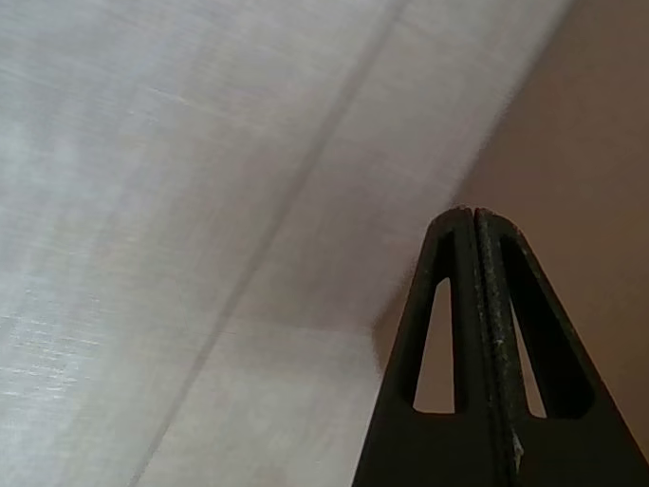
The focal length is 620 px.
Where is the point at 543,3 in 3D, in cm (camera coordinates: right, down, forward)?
(6.0, -6.7, 16.4)

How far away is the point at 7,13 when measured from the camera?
158 mm

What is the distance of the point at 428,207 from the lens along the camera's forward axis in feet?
0.688

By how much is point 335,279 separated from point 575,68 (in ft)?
0.361

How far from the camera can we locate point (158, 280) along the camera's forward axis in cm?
22.0

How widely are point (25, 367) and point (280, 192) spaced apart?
122 millimetres

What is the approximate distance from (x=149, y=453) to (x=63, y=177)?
155 mm

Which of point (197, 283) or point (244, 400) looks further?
point (244, 400)

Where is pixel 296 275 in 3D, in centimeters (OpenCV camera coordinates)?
(-1.0, 1.1, 22.5)

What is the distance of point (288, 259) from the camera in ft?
0.721

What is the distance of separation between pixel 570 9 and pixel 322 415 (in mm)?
203

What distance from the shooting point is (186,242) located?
0.689ft

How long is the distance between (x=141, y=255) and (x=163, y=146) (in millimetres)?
44

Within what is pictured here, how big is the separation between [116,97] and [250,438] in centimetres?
17.8

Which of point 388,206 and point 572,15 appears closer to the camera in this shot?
point 572,15

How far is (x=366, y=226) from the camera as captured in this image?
213 mm

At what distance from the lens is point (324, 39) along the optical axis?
0.547ft

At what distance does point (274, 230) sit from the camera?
0.210m

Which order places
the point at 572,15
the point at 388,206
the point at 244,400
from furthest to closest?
the point at 244,400 → the point at 388,206 → the point at 572,15

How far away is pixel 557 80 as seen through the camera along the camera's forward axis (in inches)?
6.83

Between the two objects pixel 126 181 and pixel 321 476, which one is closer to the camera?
pixel 126 181

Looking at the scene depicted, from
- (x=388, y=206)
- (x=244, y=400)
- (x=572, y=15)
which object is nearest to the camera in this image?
(x=572, y=15)

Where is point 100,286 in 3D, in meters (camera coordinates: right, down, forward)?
(-0.074, 0.014, 0.220)
